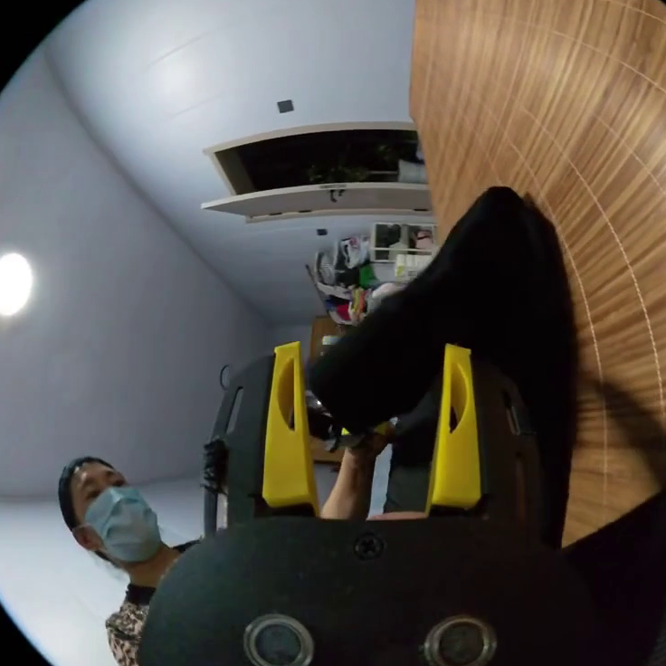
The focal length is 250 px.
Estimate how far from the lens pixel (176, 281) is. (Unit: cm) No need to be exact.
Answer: 332 cm
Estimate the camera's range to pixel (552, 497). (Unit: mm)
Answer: 162 mm
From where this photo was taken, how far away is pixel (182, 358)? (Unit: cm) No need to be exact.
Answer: 342 cm
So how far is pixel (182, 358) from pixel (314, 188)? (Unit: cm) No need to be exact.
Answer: 297 cm
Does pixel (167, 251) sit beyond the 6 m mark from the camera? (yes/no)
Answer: No
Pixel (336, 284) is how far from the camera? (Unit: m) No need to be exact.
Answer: 3.23 m
